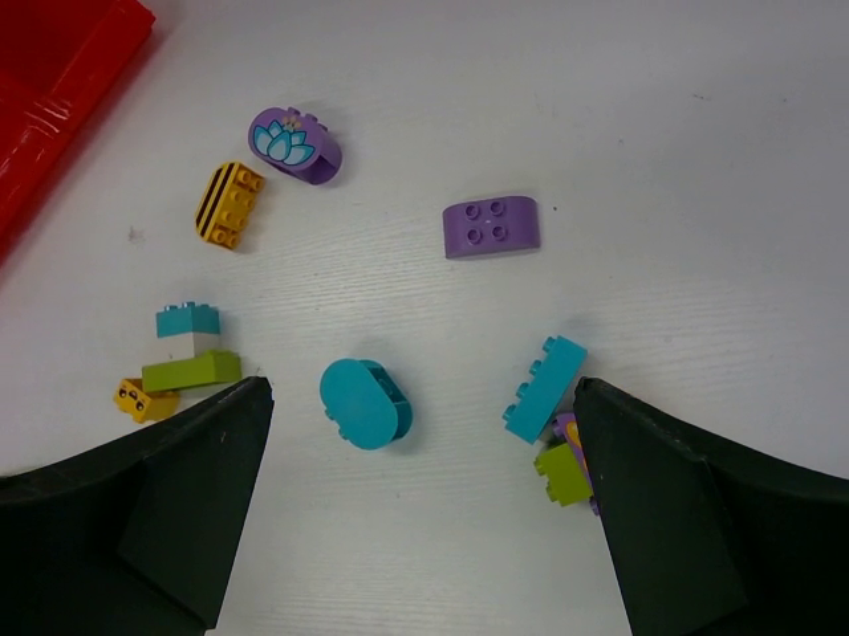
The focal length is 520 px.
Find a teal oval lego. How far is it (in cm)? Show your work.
Location: (365, 402)
Endpoints: (336, 360), (391, 443)
Apparent size = sqrt((391 - 336)^2 + (443 - 360)^2) = 100 px
True size ≈ 6.3 cm
Distance = focal length * true size / apparent size = 520 * 6.3 / 100 = 32.8 cm
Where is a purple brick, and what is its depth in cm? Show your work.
Location: (491, 225)
Endpoints: (443, 232), (538, 220)
Apparent size = sqrt((538 - 443)^2 + (232 - 220)^2) = 96 px
True size ≈ 6.2 cm
Distance = focal length * true size / apparent size = 520 * 6.2 / 96 = 33.6 cm
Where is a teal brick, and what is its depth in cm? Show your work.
Location: (544, 387)
Endpoints: (517, 437), (572, 341)
Apparent size = sqrt((572 - 517)^2 + (437 - 341)^2) = 111 px
True size ≈ 6.3 cm
Distance = focal length * true size / apparent size = 520 * 6.3 / 111 = 29.5 cm
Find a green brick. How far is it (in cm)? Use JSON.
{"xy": [564, 472], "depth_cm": 29.4}
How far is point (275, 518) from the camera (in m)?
0.372
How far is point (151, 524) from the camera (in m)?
0.087
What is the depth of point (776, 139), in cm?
30.7
